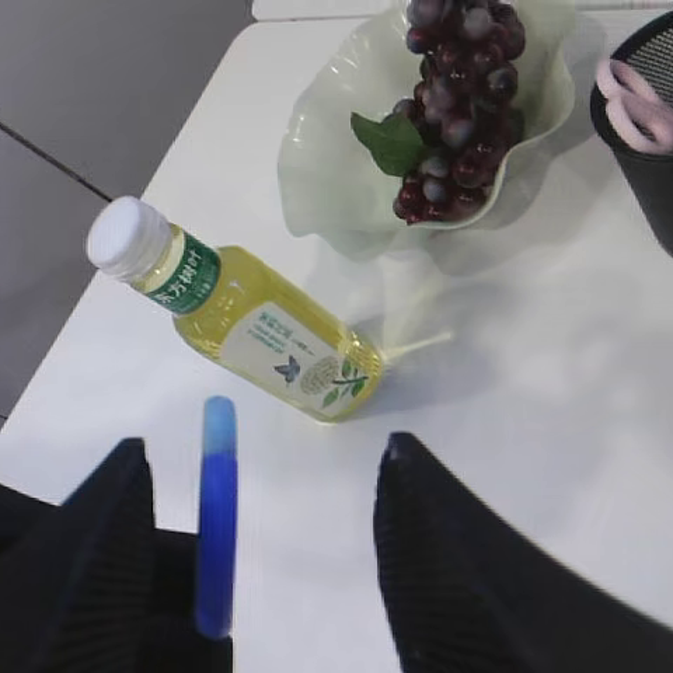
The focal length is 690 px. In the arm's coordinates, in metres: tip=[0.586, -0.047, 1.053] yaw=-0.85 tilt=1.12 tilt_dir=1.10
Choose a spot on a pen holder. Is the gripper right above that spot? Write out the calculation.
Pen holder: pixel (662, 133)
Where the gripper would land: (627, 624)
Error right in the picture ≈ 0.085 m
Error up in the picture ≈ 0.182 m
Picture right, in the arm's axes = (cos(yaw), sin(yaw)) = (cos(-0.85), sin(-0.85)) = (0.660, -0.751)
Picture up, in the arm's axes = (-sin(yaw), cos(yaw)) = (0.751, 0.660)
Move = error right · picture right + error up · picture up = 0.085 · (0.660, -0.751) + 0.182 · (0.751, 0.660) = (0.193, 0.056) m
Target = tip + move = (0.586, -0.047) + (0.193, 0.056) = (0.779, 0.009) m
Distance to move = √(0.193² + 0.056²) = 0.201 m
Lined up (within 0.02 m)? 0.201 ≥ 0.02, so no
